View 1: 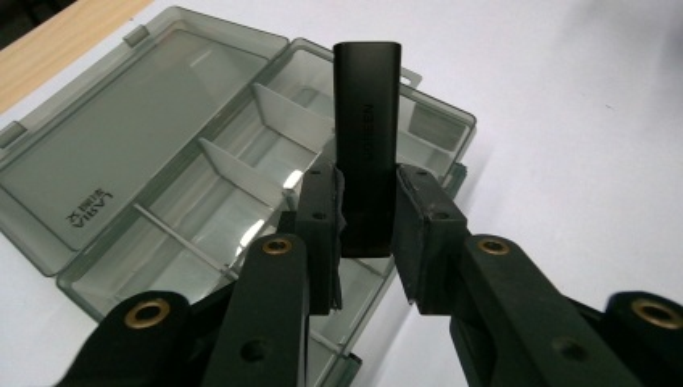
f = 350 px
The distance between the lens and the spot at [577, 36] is 29.3 cm.
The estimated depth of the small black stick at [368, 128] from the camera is 9.9 cm.
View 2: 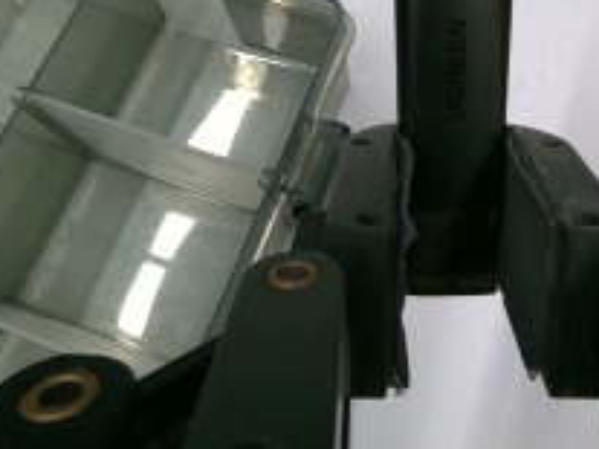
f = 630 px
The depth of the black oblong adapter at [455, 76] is 8.8 cm.
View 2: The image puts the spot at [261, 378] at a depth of 5.9 cm.
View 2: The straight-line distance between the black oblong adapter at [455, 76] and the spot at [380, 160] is 1.6 cm.
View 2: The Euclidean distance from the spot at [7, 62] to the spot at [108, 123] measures 8.1 cm.
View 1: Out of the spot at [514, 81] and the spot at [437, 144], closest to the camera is the spot at [437, 144].
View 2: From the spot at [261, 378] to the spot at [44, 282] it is 14.5 cm.
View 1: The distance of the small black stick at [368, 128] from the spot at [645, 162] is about 24.0 cm.
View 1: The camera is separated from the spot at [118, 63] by 26.8 cm.
